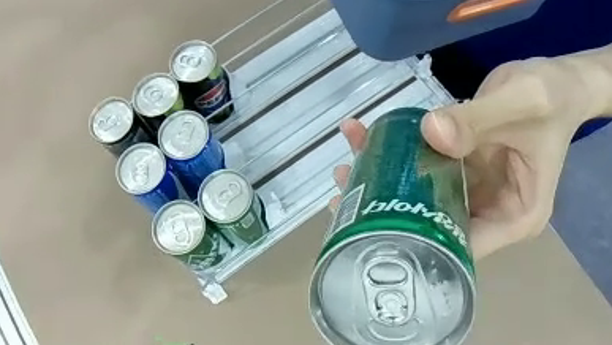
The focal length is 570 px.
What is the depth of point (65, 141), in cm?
69.5
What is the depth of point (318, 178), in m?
0.671
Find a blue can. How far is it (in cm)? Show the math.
Location: (193, 151)
Endpoints: (171, 164), (214, 138)
Span in the image = sqrt((214 - 171)**2 + (164 - 138)**2) = 50 px
True span ~ 5.0 cm
Depth = focal length * true span / span in the image = 570 * 5.0 / 50 = 57.0 cm
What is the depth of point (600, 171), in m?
1.617
